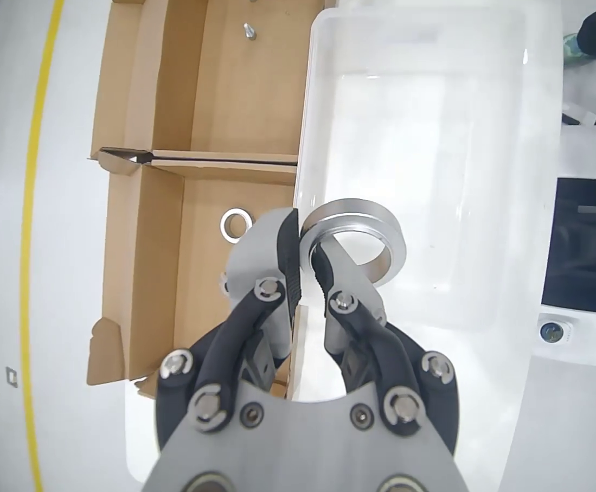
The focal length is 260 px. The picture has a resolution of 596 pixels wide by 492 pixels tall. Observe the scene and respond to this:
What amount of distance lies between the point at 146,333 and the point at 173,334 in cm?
4.6

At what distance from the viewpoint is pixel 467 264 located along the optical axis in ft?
1.006

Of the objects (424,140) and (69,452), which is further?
(69,452)

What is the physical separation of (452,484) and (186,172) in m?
0.399

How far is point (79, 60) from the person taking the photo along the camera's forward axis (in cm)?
131.6

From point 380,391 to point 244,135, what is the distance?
37.7 cm

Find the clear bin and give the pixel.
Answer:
(421, 26)

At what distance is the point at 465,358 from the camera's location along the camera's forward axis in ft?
1.025

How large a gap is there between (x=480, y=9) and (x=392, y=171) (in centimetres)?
23.1

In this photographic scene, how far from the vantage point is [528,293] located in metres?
0.290

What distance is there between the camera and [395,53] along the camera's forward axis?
0.285 meters

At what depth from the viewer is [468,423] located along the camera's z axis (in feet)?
1.031

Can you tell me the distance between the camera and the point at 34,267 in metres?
1.468

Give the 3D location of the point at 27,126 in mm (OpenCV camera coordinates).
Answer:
(-1599, -702, 1427)

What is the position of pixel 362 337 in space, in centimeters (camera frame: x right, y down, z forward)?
(1.9, 2.7, 7.8)

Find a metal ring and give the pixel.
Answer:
(349, 209)

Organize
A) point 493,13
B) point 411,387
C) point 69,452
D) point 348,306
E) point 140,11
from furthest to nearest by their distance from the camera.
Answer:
1. point 69,452
2. point 140,11
3. point 493,13
4. point 348,306
5. point 411,387

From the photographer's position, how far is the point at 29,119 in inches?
55.99
